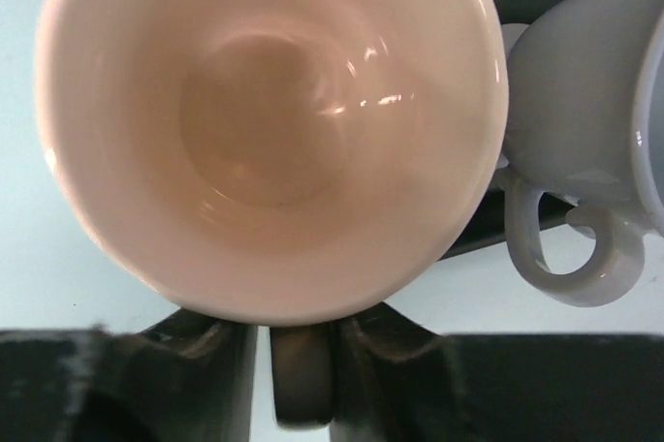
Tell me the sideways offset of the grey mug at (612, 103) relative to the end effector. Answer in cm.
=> 7.6 right
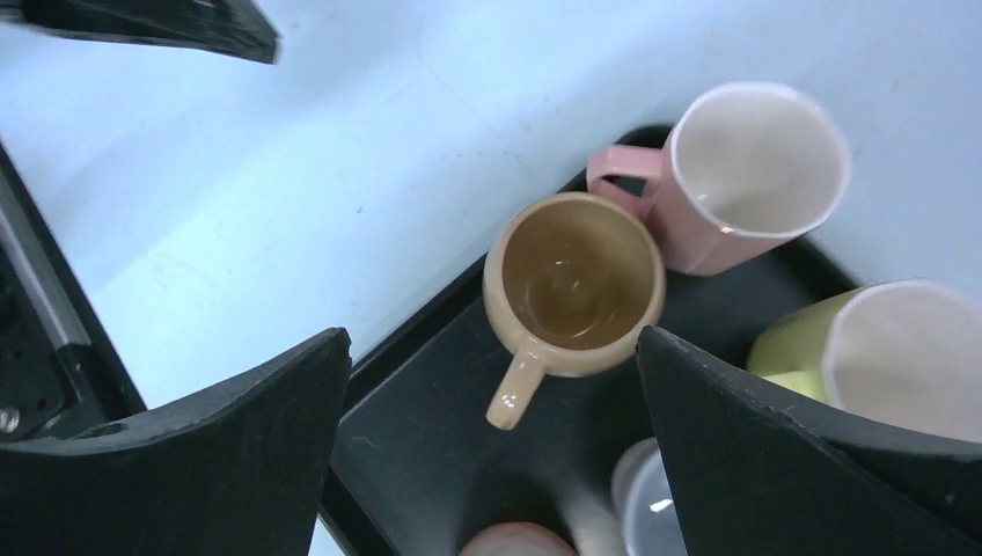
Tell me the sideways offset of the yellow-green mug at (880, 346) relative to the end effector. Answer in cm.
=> 18.0 right
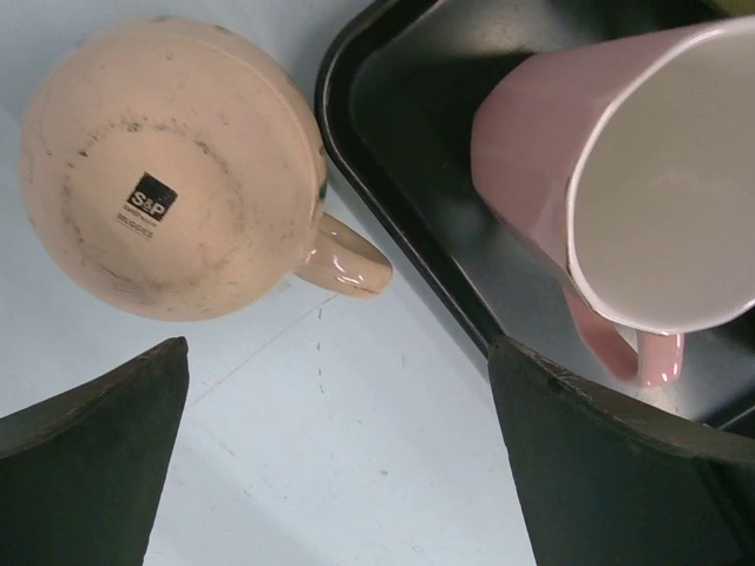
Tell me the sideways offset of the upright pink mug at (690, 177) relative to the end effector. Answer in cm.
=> 11.9 right
